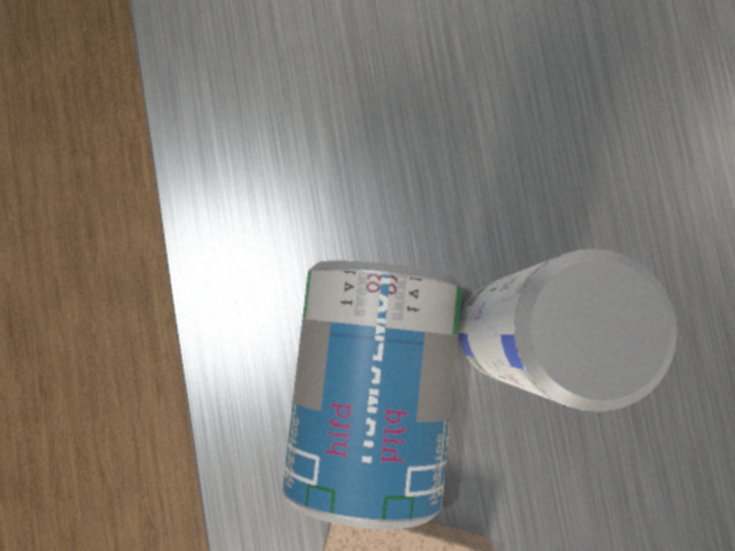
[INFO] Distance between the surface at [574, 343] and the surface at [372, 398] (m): 0.091 meters
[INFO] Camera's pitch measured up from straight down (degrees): 5°
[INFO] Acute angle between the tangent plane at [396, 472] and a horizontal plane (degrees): 20°
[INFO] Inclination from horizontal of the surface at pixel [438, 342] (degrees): 44°
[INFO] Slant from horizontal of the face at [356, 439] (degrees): 8°
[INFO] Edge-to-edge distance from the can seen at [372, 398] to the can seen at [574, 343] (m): 0.005 meters
